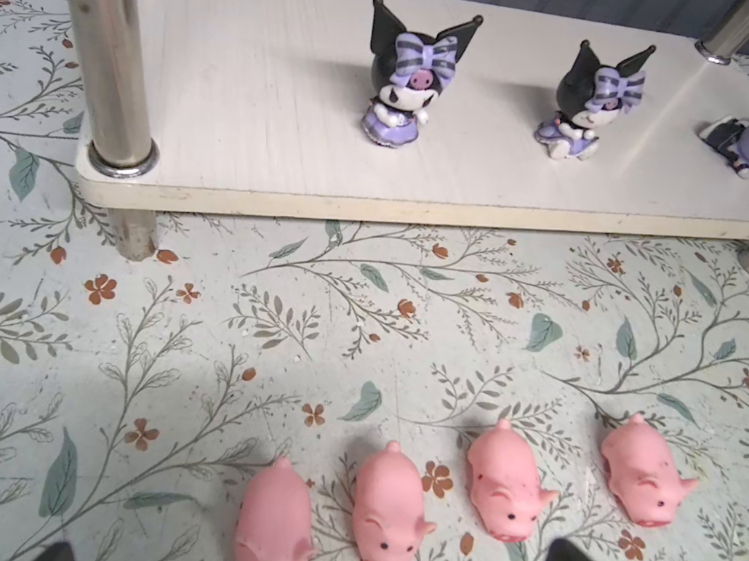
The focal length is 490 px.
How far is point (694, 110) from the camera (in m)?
0.360
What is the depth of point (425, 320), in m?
0.295
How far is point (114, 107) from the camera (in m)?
0.198
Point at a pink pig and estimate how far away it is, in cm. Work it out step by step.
Pixel: (645, 481)
Edge pixels: (616, 496), (671, 452)
Size in the image = √((671 - 616)² + (496 - 452)²) = 70 px
Physical size ≈ 3.5 cm
Depth = focal length · physical size / size in the image = 490 · 3.5 / 70 = 24.5 cm
